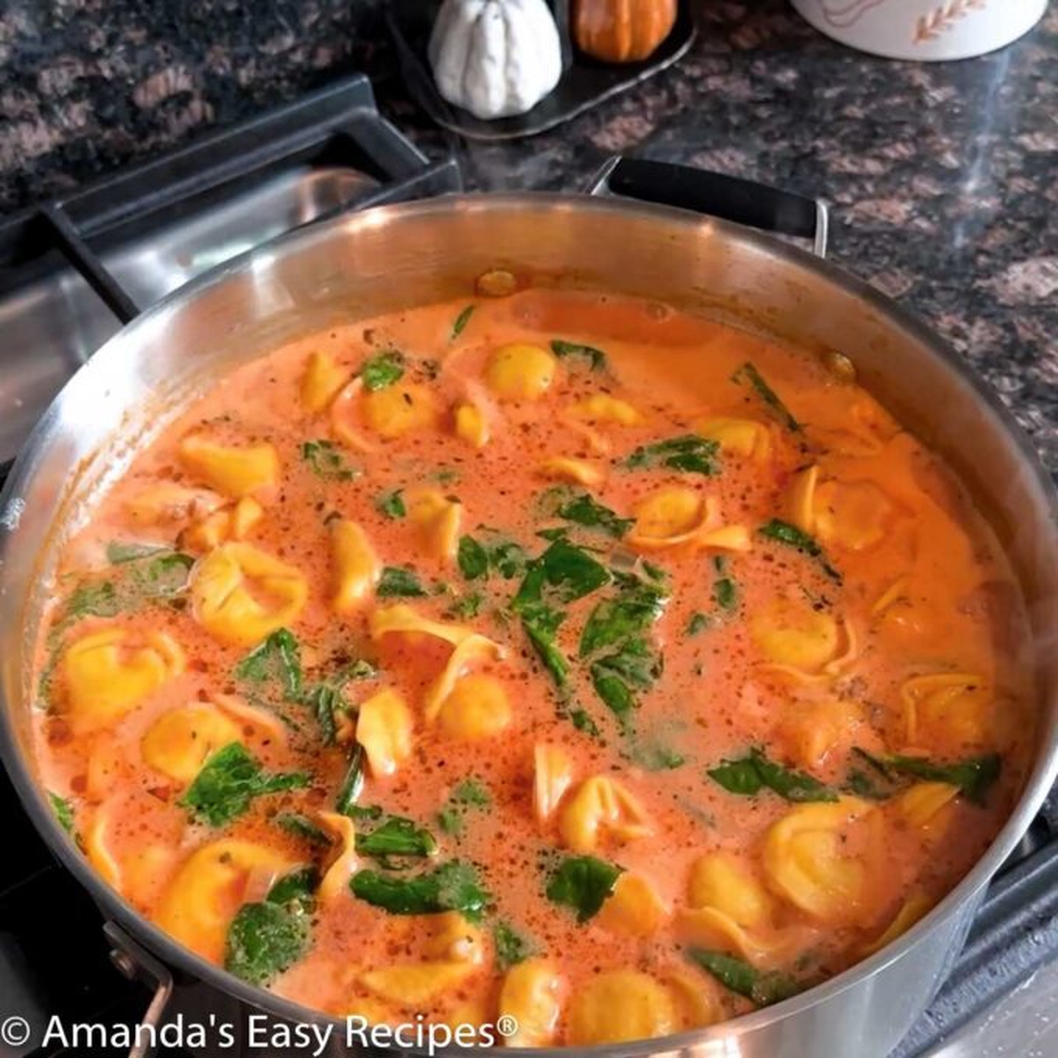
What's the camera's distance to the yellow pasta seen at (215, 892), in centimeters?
Looks like 61.3 cm.
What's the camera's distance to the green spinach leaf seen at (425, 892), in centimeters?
Looks like 61.4 cm.
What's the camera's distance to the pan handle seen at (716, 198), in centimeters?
Looks like 74.8 cm.
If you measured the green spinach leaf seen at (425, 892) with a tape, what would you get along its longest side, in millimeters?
39 mm or so.
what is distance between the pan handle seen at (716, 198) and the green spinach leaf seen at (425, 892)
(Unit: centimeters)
26.7 cm
